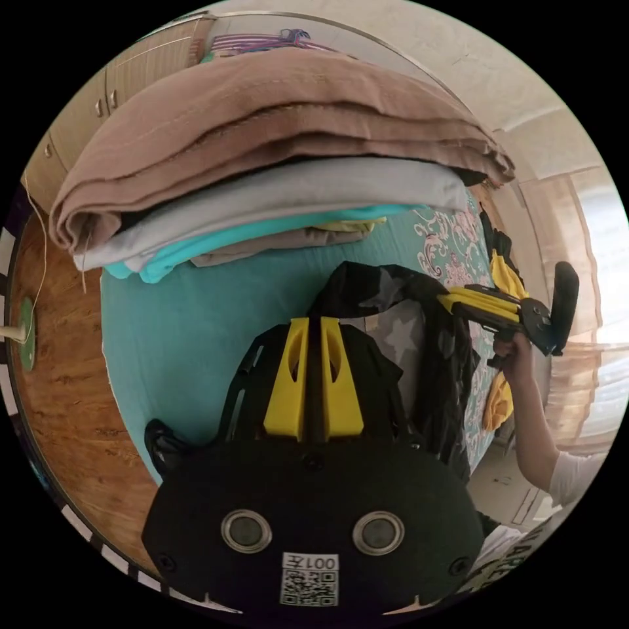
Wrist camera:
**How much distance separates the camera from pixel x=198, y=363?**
167 millimeters or so.

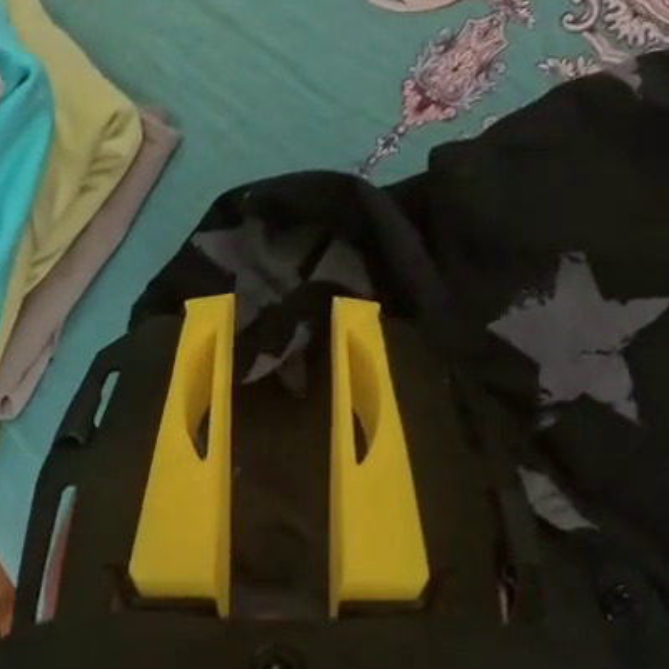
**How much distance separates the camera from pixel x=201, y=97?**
245 millimeters or so.

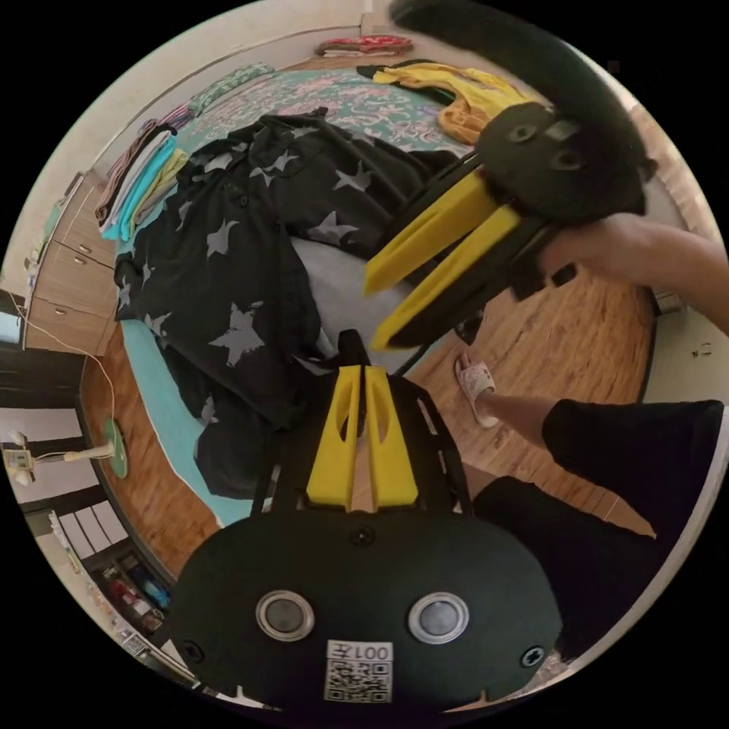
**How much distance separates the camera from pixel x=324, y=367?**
226 millimeters or so.

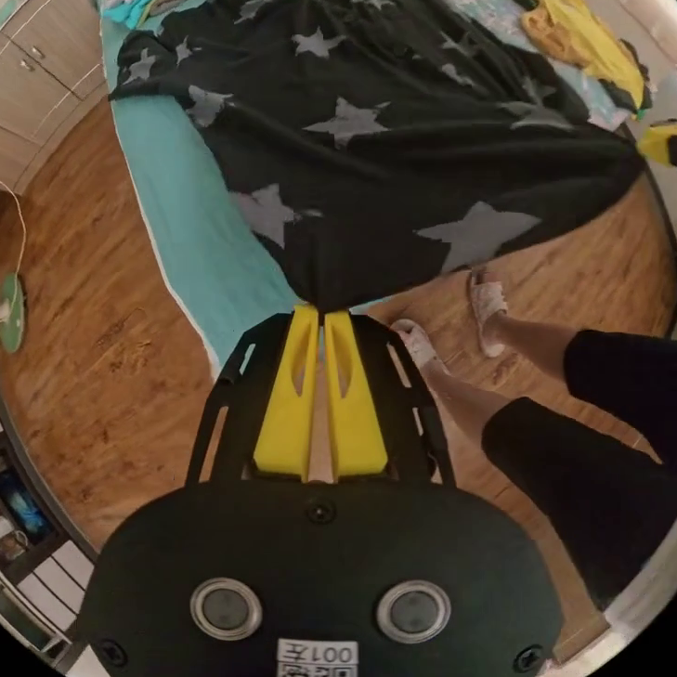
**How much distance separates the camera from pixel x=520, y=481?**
385 millimeters or so.

